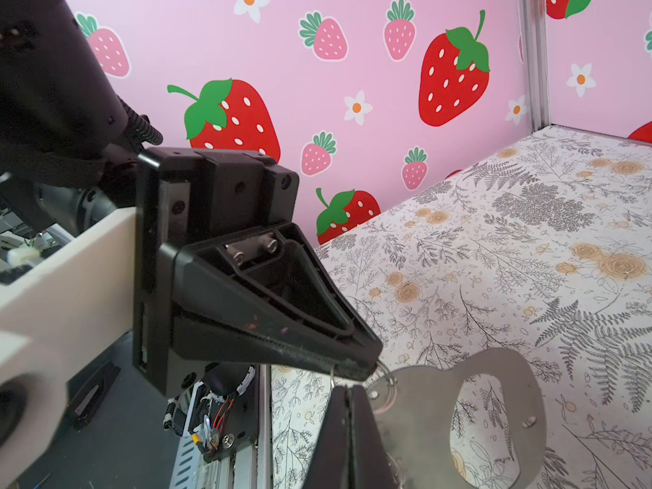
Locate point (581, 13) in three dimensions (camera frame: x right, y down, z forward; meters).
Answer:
(0.474, -0.402, 0.515)

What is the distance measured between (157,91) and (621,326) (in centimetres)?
75.7

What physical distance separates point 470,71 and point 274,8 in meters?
0.425

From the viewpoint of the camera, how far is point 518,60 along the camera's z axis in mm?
646

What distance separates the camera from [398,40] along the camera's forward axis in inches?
23.44

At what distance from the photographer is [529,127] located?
2.356 feet

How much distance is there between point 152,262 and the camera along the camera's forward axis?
13.4 cm

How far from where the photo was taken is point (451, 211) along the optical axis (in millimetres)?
572

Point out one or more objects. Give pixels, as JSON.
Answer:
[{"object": "flat silvery plate", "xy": [529, 414]}]

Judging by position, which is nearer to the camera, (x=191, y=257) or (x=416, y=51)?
(x=191, y=257)

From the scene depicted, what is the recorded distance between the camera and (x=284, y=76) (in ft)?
1.952

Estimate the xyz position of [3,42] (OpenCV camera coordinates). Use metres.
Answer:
(-0.120, -0.071, 0.122)

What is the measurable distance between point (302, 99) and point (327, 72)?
70 millimetres

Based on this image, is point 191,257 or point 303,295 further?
point 303,295

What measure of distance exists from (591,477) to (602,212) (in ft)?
1.113

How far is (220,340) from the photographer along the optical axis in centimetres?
12.7

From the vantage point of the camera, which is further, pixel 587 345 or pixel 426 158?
pixel 426 158

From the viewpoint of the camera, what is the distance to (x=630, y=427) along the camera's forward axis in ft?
0.798
